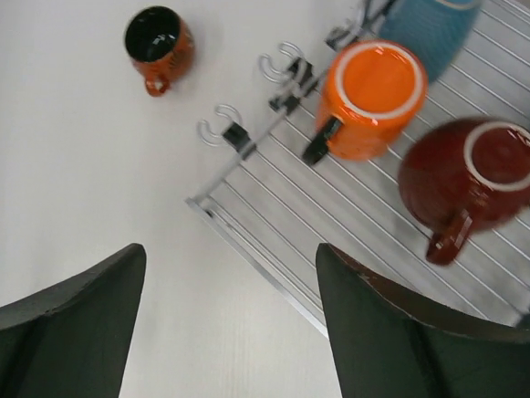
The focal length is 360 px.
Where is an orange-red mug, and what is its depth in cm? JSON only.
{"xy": [159, 38], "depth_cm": 45.4}
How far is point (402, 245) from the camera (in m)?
0.39
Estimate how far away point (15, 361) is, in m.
0.06
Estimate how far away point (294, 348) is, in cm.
38.8
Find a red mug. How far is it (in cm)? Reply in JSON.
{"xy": [464, 176], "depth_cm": 28.5}
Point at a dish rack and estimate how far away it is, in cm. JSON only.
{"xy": [272, 205], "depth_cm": 41.6}
